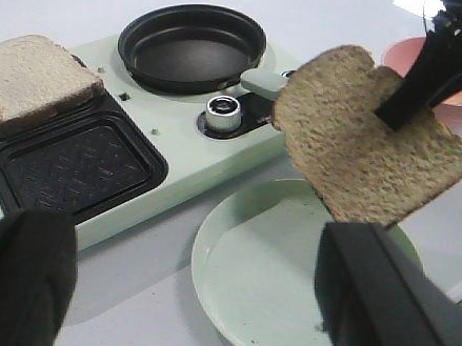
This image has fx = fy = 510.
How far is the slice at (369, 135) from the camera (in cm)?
37.2
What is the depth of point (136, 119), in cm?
50.4
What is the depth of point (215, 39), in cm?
62.4
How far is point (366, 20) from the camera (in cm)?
75.8
